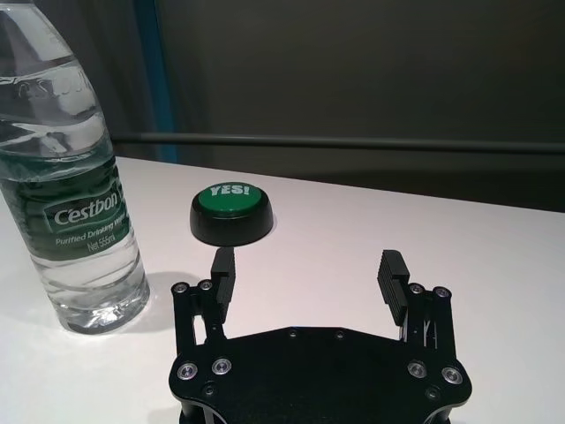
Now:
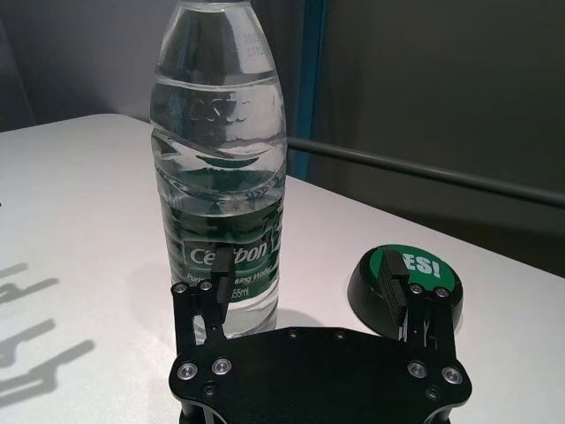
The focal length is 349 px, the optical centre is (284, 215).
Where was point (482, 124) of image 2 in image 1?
[324, 101]
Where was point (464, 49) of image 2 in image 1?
[296, 40]
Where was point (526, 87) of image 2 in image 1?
[348, 67]
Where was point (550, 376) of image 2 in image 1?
[340, 257]
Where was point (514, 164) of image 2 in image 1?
[355, 132]
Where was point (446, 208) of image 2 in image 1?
[313, 178]
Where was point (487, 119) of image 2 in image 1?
[327, 97]
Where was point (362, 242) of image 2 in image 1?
hidden
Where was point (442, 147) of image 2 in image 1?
[298, 126]
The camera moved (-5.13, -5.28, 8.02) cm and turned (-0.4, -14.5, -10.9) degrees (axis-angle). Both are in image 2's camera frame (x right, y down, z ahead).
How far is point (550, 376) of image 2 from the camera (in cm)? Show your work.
In image 1: (340, 257)
Lens distortion: small
Without the rotation = (340, 257) rotated by (0.4, 14.5, 10.9) degrees = (426, 277)
Parallax in x = 426 - 550 = -124 px
Pixels from centre = 426 - 284 = 142 px
Depth = (focal length * move right - pixels from centre * move ahead) / parallax = (349 * (-5.13) - 142 * 8.02) / (-124) = (-1790.37 - 1138.84) / (-124) = -2929.21 / (-124) = 23.6 cm
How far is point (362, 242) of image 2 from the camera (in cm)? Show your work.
In image 1: hidden, so can't triangulate
Depth ~ 35.5 cm
